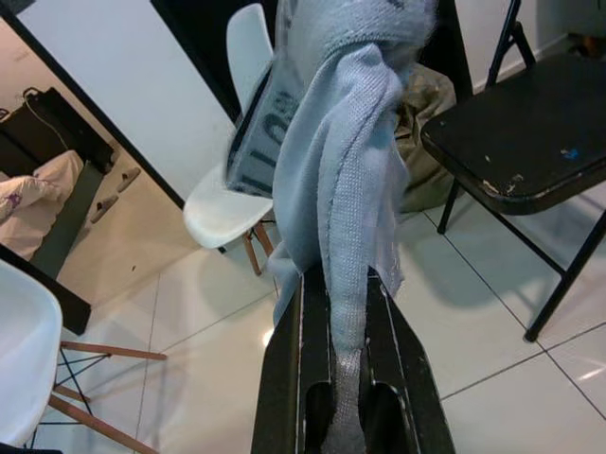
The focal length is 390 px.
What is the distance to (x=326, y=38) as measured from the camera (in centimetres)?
8.9

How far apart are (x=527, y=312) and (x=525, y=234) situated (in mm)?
229

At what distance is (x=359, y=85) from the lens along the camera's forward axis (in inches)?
3.16

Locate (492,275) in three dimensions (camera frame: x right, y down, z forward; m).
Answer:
(0.462, 0.125, 0.947)

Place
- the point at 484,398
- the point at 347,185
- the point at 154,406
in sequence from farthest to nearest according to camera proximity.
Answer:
the point at 154,406, the point at 484,398, the point at 347,185

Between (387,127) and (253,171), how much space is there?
0.08 m

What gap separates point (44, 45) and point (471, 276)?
124.7cm

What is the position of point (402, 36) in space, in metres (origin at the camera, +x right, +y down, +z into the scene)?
(0.021, -0.042, 0.084)

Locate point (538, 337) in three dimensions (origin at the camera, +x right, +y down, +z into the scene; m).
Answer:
(0.498, 0.241, 0.819)

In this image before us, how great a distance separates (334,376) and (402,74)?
85mm

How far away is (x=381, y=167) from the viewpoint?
0.263 ft

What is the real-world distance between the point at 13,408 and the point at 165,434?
14.47 inches

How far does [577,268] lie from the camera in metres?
0.72

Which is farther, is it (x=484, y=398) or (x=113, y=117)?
(x=113, y=117)

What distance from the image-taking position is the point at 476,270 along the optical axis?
97.7cm

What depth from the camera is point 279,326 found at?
0.255 feet

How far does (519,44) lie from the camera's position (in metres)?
0.89

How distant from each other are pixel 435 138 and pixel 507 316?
438 millimetres

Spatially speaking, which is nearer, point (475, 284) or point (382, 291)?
point (382, 291)

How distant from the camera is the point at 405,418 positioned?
6.3 cm

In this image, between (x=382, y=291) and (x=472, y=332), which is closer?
(x=382, y=291)

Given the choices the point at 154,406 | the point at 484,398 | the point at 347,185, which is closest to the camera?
the point at 347,185

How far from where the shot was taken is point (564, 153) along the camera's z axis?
2.154 ft
